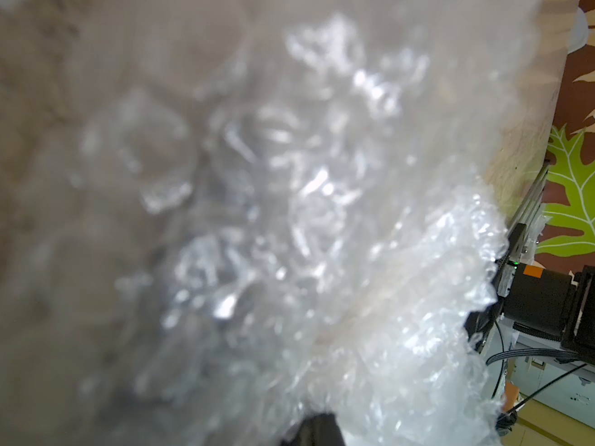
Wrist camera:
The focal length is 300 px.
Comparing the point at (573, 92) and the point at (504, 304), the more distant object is the point at (573, 92).
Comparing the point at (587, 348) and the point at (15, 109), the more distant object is the point at (587, 348).
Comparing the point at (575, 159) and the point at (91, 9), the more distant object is the point at (575, 159).
